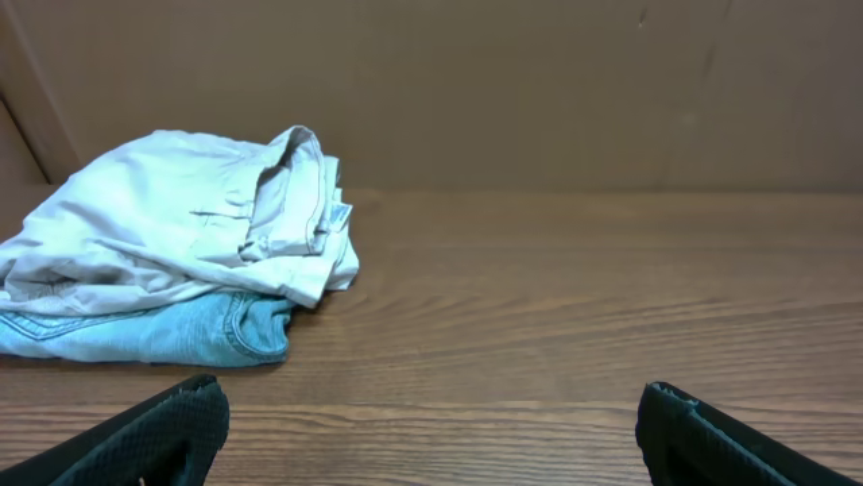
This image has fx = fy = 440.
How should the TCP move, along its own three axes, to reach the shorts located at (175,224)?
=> 8.7 in to the left, 3.0 in down, 10.7 in forward
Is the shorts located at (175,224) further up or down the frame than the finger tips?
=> up
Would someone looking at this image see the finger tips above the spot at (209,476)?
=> yep
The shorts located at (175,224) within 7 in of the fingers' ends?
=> nope
